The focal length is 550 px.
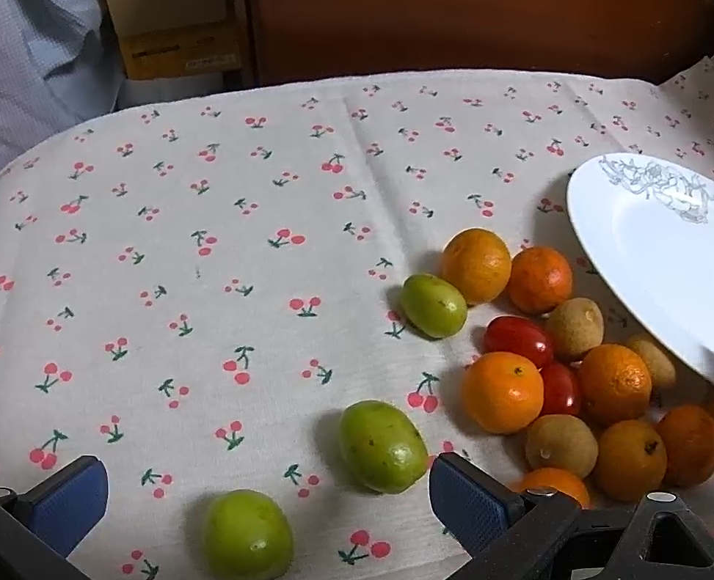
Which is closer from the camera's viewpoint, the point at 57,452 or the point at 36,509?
the point at 36,509

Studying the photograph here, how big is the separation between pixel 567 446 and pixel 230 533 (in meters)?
0.12

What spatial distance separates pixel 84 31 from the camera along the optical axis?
47.1 centimetres

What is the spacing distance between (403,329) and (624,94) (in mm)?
334

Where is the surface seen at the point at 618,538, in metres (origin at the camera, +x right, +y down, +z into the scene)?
(0.050, 0.044, 0.086)

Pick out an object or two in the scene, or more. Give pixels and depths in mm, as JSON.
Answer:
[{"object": "green fruit", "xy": [248, 537], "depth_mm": 155}]

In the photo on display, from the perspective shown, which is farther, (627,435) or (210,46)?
(210,46)

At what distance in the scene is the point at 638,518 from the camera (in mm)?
83

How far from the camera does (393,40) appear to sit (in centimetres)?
42.3

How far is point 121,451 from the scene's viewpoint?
0.19m

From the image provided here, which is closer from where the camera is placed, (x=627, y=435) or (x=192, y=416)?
(x=627, y=435)

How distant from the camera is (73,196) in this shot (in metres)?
0.29

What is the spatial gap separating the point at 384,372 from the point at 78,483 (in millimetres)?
139

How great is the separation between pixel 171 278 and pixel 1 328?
3.58 inches

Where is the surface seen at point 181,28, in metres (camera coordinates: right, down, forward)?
(-0.175, -0.282, 0.514)

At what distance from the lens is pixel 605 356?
0.21 meters

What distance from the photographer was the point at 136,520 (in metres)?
0.18

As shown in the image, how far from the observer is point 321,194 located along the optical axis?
11.89 inches
